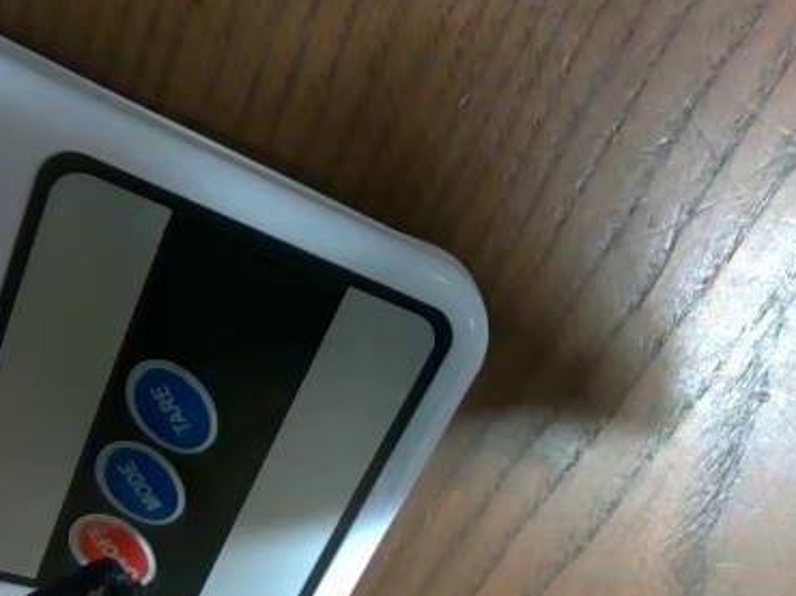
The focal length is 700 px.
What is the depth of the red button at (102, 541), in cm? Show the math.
Real span ≈ 1.2 cm
Edge pixels: (72, 531), (153, 559)
Apparent span = √((153 - 72)² + (559 - 531)²) = 86 px
Distance from the camera = focal length × real span / apparent span = 700 × 1.2 / 86 = 9.8 cm
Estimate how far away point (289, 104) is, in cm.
10.2
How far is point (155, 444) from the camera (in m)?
0.100
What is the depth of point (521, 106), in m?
0.104
